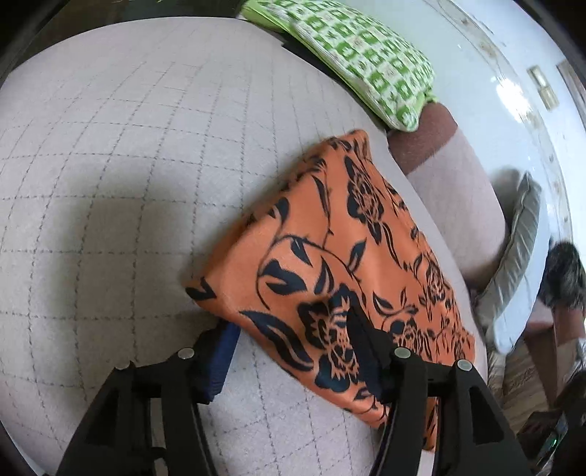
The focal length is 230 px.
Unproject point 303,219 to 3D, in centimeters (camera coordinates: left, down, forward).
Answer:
(-0.7, -1.8, 12.3)

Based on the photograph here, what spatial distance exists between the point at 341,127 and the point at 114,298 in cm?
34.5

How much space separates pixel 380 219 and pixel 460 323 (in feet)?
0.992

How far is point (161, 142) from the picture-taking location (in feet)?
0.401

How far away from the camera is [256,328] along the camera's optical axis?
9.8cm

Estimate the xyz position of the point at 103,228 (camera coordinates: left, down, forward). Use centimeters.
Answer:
(9.8, -1.2, 8.6)

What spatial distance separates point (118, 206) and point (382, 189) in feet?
0.754

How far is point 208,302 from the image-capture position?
92mm

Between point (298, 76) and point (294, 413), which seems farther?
point (298, 76)

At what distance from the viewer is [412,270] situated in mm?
216

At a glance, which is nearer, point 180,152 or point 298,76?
point 180,152

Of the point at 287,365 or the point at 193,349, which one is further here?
the point at 287,365

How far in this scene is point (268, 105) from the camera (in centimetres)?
21.3

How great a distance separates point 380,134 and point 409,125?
73mm

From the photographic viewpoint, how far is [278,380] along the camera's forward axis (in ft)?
0.378

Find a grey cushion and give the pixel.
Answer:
(513,256)

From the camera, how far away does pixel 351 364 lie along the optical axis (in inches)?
4.78

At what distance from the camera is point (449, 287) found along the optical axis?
293 mm

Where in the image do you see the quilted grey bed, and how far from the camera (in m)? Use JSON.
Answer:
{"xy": [128, 164], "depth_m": 0.103}
